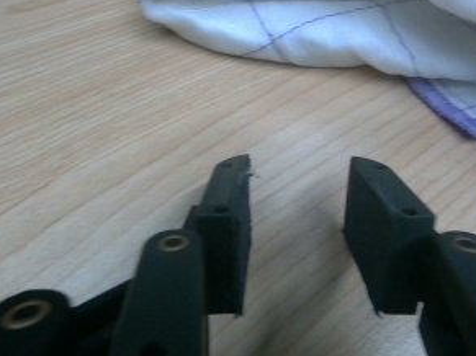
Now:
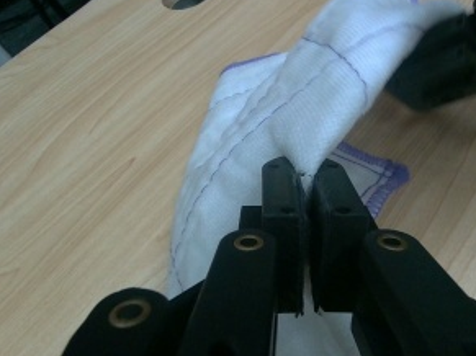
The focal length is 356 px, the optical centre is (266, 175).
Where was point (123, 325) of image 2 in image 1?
on the gripper
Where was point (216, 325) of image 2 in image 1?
on the gripper
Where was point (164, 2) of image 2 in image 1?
out of view
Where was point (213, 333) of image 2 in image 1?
on the gripper
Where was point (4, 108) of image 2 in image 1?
out of view
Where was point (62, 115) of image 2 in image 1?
out of view
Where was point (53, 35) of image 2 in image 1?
out of view
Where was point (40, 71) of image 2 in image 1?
out of view
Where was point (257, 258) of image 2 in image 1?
on the gripper
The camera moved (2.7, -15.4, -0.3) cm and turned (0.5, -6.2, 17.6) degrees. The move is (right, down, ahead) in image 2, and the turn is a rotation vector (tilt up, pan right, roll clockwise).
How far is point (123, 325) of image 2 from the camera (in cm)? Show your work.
In image 1: it moves with the camera, so can't triangulate
Depth ≈ 5.5 cm
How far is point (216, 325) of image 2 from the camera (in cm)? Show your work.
In image 1: it moves with the camera, so can't triangulate
Depth ≈ 5.1 cm
